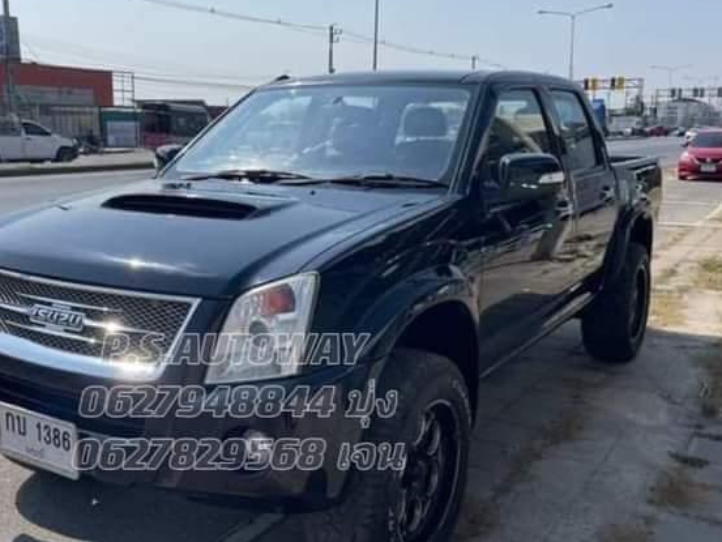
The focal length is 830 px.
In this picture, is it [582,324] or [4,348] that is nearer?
[4,348]

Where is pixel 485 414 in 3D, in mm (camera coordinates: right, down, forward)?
(702, 814, 4749)

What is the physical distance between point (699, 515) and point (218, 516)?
2048 millimetres

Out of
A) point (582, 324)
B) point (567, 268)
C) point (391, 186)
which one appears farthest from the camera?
point (582, 324)

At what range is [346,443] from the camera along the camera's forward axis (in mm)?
2510

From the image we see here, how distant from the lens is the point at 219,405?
2.40 m

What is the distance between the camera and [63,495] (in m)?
3.58

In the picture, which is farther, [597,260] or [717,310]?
[717,310]

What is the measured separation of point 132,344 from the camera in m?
2.54

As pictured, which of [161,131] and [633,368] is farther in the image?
[161,131]

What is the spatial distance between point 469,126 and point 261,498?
197 cm

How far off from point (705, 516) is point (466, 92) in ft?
7.00

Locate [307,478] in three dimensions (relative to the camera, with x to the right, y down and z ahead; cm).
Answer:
(-16, 61, 245)

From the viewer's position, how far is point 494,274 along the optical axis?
142 inches

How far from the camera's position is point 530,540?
3.34m

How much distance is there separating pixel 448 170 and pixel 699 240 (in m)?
10.1

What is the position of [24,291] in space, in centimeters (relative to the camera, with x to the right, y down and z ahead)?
(-115, 7, 280)

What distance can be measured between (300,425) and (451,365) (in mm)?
784

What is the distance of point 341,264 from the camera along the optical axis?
2624 millimetres

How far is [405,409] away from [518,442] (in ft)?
6.04

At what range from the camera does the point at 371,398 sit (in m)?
2.60

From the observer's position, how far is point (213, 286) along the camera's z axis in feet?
8.17

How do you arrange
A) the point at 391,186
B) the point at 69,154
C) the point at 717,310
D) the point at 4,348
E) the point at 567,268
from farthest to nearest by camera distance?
the point at 69,154
the point at 717,310
the point at 567,268
the point at 391,186
the point at 4,348
